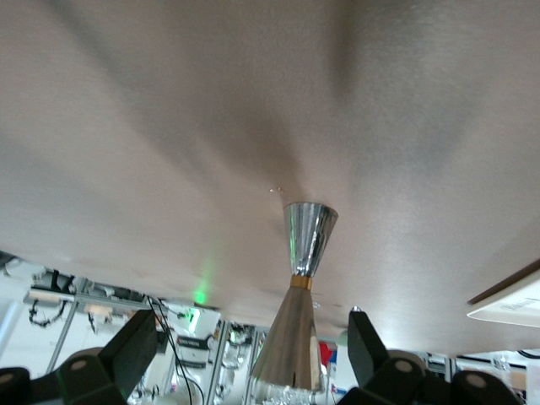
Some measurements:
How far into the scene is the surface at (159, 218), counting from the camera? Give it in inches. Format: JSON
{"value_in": 12.6}

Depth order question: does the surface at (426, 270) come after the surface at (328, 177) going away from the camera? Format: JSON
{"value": true}

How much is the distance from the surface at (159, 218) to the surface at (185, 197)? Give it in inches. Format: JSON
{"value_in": 3.1}

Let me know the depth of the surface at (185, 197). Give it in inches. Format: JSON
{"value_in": 10.0}

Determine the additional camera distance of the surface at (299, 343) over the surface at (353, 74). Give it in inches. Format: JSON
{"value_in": 2.8}

